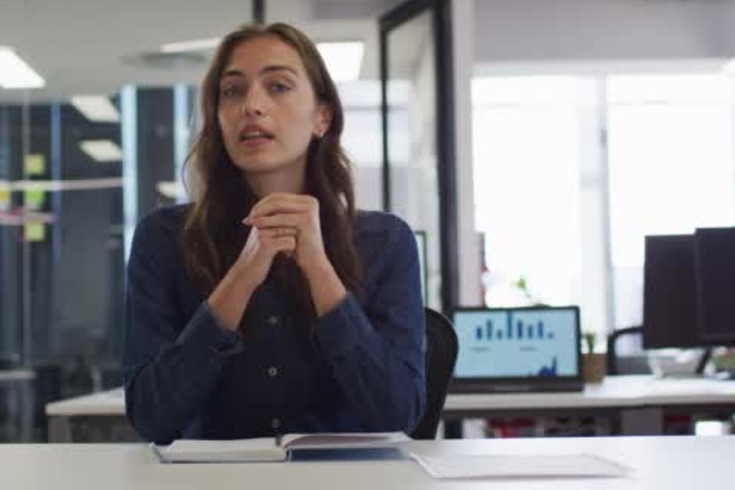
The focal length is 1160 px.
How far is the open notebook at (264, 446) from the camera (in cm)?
160.5
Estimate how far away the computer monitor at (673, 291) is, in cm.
401.6
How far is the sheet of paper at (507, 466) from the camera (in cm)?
149.0
